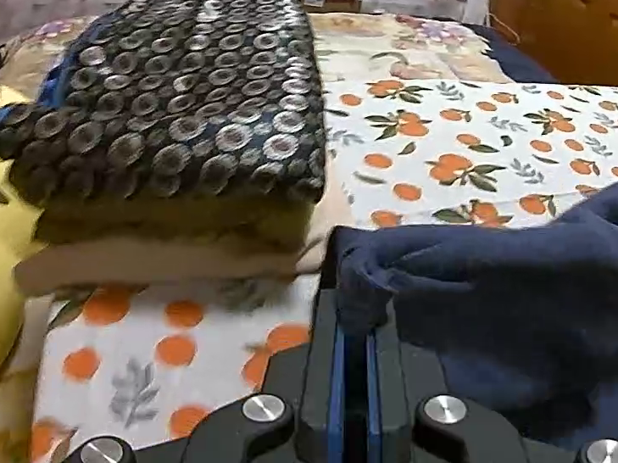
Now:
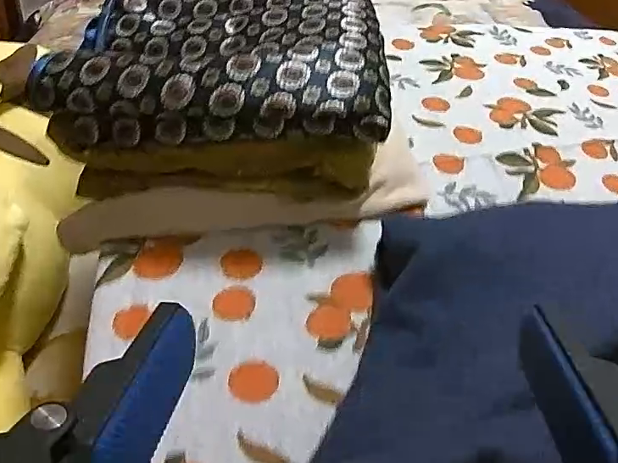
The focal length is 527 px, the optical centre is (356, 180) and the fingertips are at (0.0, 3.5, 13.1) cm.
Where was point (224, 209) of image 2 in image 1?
[169, 261]
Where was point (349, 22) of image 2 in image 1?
[292, 84]
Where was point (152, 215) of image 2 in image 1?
[102, 264]
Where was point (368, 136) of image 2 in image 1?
[304, 196]
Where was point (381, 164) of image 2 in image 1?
[319, 222]
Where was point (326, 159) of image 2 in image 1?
[264, 217]
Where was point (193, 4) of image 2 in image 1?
[146, 60]
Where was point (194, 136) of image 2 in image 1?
[141, 191]
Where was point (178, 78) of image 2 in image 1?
[126, 137]
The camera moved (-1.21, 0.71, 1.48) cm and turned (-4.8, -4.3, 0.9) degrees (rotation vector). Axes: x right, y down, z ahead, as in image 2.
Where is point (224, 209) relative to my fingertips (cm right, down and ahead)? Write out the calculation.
Same point in image 1: (169, 261)
Lens distortion: small
Without the rotation = (169, 261) rotated by (4.8, 4.3, -0.9) degrees = (215, 217)
Parallax in x = 215 - 224 = -9 px, too small to triangulate
Depth ≈ 25.9 cm
Right of the camera = (x - centre x) × depth / focal length = (224 - 356) × 25.9 / 527 = -6.5 cm
Down from the camera = (y - centre y) × depth / focal length = (209 - 180) × 25.9 / 527 = 1.4 cm
From the fingertips = (right, down, depth) - fingertips = (-6.5, 1.4, 25.9) - (0.0, 3.5, 13.1) = (-6.5, -2.1, 12.8) cm
If I closed now, would that point be between the fingertips? no
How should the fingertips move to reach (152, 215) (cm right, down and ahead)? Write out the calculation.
Same point in image 1: (102, 264)
Lens distortion: too large to triangulate
Depth ≈ 25.4 cm
Right of the camera ≈ -10.4 cm
Down from the camera ≈ 1.8 cm
From the fingertips = (right, down, depth) - fingertips = (-10.4, 1.8, 25.4) - (0.0, 3.5, 13.1) = (-10.4, -1.7, 12.3) cm
If I closed now, would that point be between the fingertips? no
